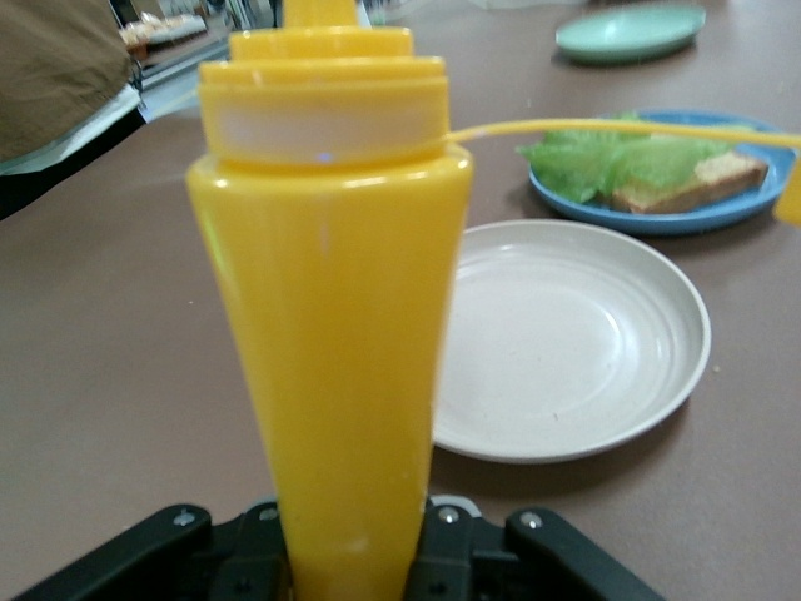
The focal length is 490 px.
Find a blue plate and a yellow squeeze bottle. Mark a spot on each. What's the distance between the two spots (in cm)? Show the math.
Blue plate: pixel (739, 207), depth ~ 32.4 cm
Yellow squeeze bottle: pixel (329, 188), depth ~ 5.9 cm
Difference in the image plane ~ 24.1 cm
Depth difference = 32.4 - 5.9 = 26.5 cm
Distance = sqrt(difference in the image plane**2 + depth difference**2) = sqrt(24.1**2 + 26.5**2) = 35.8 cm
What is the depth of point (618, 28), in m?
0.731
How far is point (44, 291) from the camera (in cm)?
47.6
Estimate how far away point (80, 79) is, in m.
0.730
